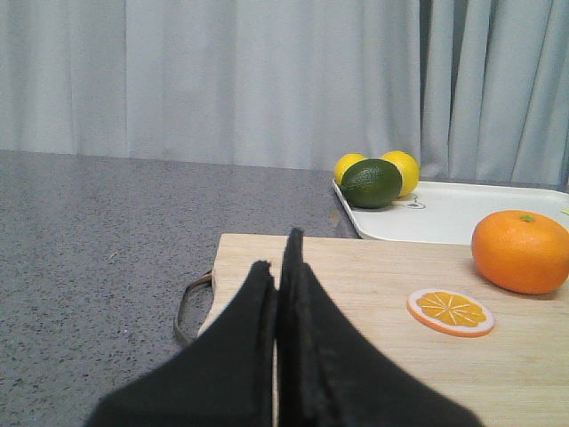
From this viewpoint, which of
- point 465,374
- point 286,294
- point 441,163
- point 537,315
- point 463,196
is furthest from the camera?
point 441,163

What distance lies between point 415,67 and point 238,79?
0.296m

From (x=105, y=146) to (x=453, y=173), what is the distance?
0.625 meters

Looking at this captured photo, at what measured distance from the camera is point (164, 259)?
1.288ft

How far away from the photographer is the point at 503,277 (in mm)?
345

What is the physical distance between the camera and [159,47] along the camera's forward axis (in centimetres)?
69.8

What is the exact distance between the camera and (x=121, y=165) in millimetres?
713

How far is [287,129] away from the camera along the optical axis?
765mm

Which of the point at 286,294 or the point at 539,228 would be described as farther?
the point at 539,228

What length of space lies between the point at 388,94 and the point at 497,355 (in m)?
0.562

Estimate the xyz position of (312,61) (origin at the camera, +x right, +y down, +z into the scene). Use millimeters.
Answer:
(46, -220, 728)

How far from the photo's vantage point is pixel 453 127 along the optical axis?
2.593 feet

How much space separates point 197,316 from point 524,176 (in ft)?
2.426

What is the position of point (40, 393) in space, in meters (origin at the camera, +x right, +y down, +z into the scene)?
(-0.128, 0.104, 0.229)

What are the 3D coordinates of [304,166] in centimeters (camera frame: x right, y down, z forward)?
(3.5, -4.9, 79.2)

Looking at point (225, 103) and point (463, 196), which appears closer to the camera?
point (463, 196)

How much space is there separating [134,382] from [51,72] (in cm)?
75.6

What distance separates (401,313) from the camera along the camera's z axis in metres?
0.304

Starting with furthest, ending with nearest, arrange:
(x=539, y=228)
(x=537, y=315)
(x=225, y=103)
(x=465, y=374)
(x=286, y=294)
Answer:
1. (x=225, y=103)
2. (x=539, y=228)
3. (x=537, y=315)
4. (x=465, y=374)
5. (x=286, y=294)

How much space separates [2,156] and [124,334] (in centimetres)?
57.8

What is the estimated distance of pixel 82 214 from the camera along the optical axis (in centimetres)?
48.7

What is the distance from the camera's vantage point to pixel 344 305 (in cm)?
30.8

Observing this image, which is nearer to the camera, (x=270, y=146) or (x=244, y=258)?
(x=244, y=258)
